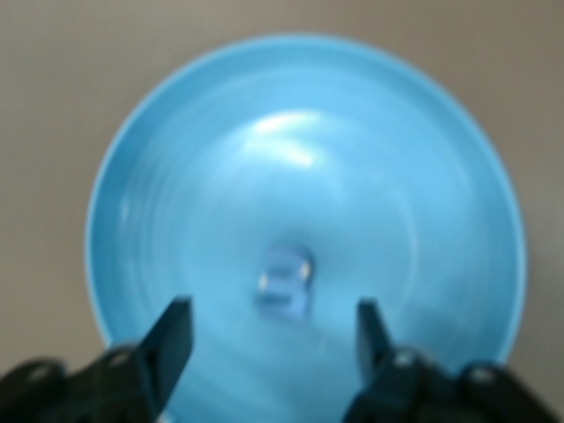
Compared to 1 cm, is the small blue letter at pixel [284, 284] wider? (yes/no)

Yes.

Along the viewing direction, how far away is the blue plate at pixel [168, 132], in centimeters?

19.7 cm.

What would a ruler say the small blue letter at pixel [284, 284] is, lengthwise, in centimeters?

3.5 cm.

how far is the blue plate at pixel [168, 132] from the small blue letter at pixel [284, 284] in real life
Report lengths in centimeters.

9.3 cm.

